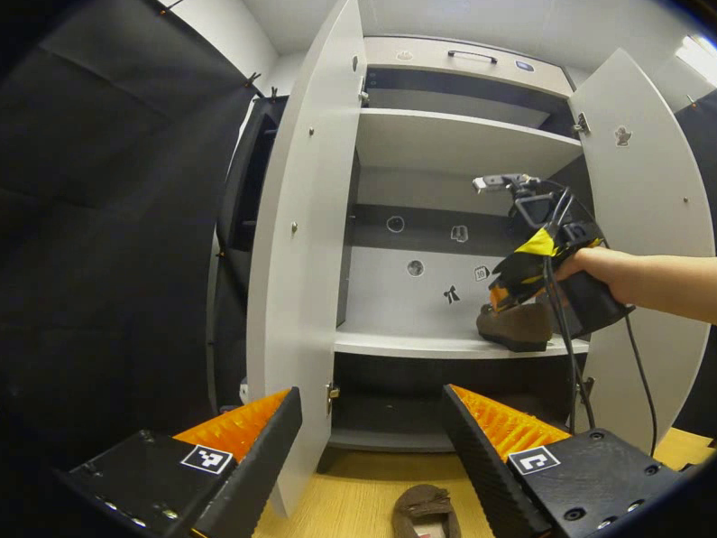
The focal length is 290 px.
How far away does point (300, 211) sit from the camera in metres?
0.222

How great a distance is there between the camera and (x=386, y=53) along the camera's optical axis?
0.497 metres

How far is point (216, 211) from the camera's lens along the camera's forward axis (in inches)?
38.17

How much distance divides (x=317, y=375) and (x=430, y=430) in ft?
0.833

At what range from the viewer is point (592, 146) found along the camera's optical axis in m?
0.378

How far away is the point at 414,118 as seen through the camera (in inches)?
18.58

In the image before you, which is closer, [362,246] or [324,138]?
[324,138]

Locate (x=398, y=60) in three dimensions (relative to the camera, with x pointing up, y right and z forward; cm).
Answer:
(54.2, 7.8, 49.4)

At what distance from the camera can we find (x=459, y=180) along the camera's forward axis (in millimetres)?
683

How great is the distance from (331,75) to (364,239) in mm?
491

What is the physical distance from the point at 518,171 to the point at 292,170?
63.9 centimetres

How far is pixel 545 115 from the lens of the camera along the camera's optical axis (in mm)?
539

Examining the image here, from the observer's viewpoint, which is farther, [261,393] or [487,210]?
[487,210]

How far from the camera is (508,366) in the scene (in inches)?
24.66

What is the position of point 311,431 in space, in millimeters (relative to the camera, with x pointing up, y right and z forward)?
(-205, -56, 273)

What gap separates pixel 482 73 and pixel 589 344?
2.248 ft

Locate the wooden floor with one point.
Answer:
(348, 523)

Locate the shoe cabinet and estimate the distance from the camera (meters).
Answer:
(461,148), 0.555 meters

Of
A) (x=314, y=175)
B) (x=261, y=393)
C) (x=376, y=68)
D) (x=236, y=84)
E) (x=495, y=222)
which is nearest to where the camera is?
(x=261, y=393)
